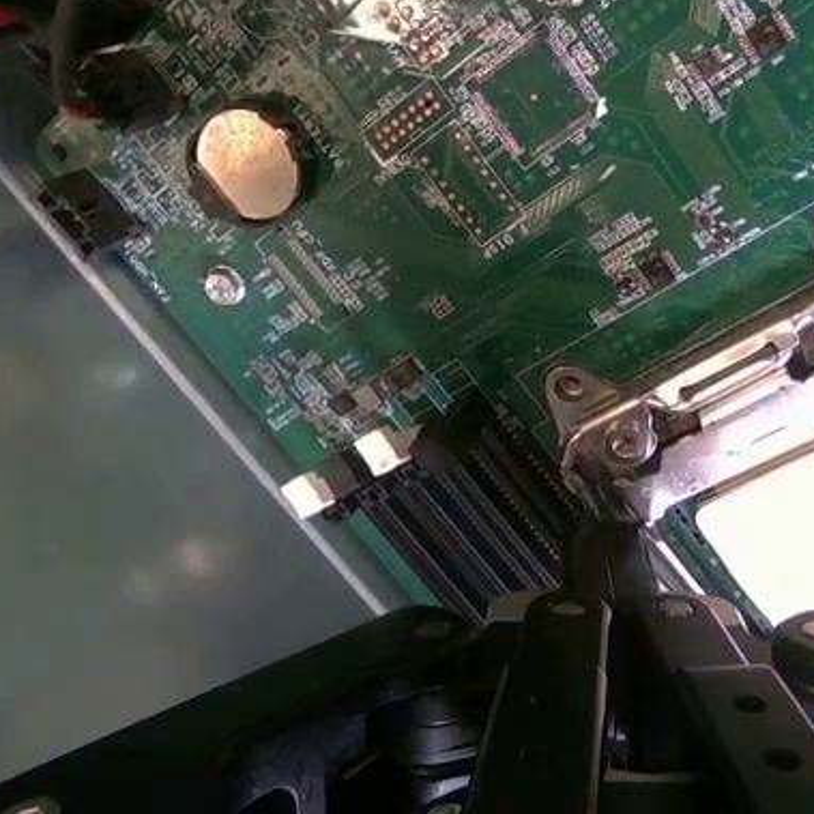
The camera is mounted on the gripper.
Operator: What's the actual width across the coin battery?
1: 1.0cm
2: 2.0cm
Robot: 2
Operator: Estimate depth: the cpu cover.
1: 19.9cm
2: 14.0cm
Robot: 2
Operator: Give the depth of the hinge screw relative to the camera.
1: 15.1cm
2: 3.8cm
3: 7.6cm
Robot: 1
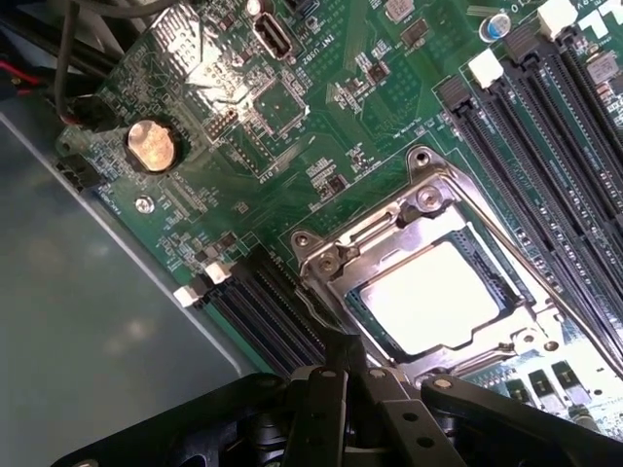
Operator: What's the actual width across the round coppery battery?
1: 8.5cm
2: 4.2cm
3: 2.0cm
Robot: 3
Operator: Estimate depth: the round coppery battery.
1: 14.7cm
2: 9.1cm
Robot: 1
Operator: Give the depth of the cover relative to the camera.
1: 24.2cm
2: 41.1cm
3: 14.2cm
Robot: 3
